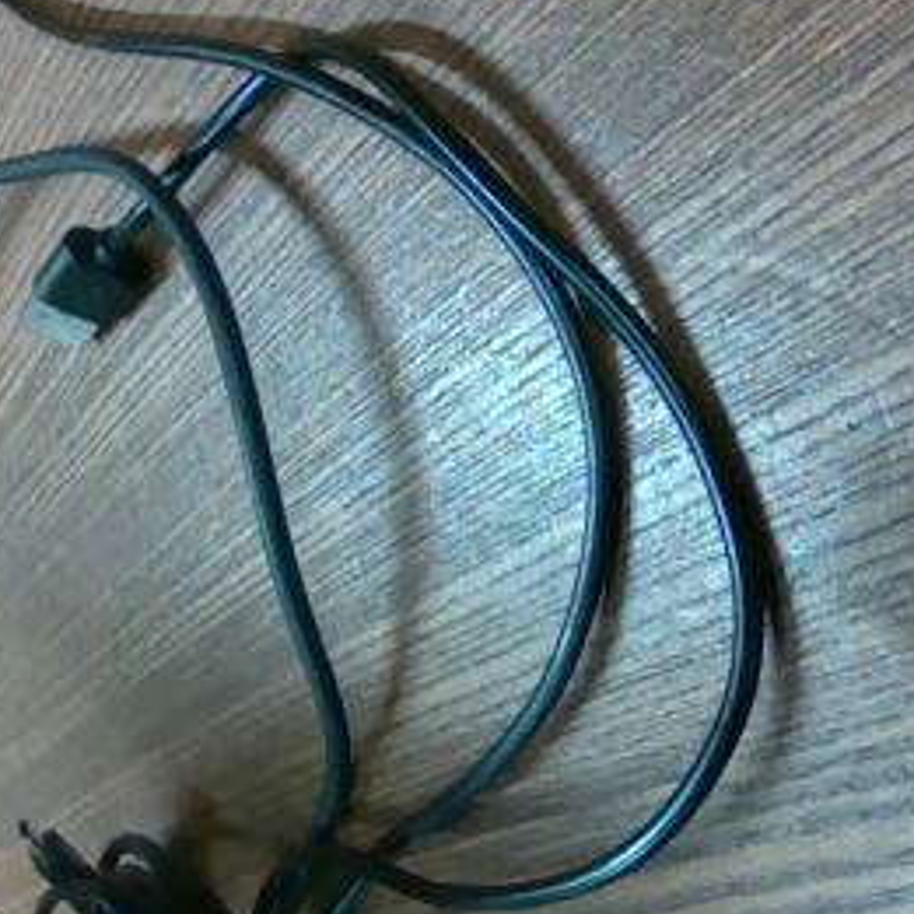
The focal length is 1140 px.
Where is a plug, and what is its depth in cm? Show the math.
Pixel: (89, 292)
Endpoints: (42, 267), (128, 315)
Apparent size = √((128 - 42)² + (315 - 267)²) = 98 px
True size ≈ 1.7 cm
Depth = focal length · true size / apparent size = 1140 · 1.7 / 98 = 19.8 cm
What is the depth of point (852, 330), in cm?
11.6
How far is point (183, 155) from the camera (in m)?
0.178
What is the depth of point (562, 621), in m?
0.151
